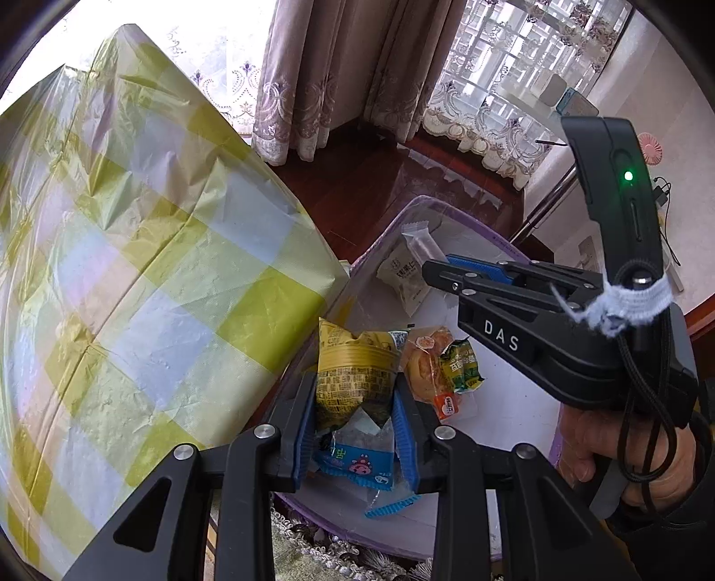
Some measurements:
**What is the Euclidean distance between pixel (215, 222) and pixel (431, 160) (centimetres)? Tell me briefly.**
The Euclidean distance from pixel (215, 222) to pixel (431, 160) measures 172.1 centimetres.

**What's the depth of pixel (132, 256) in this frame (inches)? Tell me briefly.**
Pixel (132, 256) lies at roughly 5.9 inches from the camera.

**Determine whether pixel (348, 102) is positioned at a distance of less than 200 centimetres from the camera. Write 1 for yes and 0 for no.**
1

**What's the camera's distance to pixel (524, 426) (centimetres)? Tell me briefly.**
Seen from the camera, pixel (524, 426) lies at a depth of 25.5 centimetres.

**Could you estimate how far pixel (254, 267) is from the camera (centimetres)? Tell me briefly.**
Along the camera's viewing axis, pixel (254, 267) is 16.9 centimetres out.

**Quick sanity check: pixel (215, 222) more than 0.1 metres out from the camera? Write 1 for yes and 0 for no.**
1

